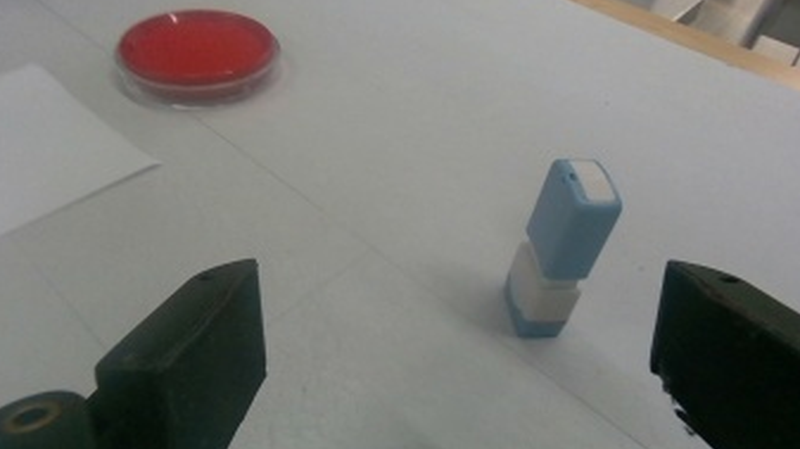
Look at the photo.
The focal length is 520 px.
- the small light-blue block at (578, 207) distance from lens: 138 millimetres
- length of the small light-blue block at (578, 207): 36 millimetres
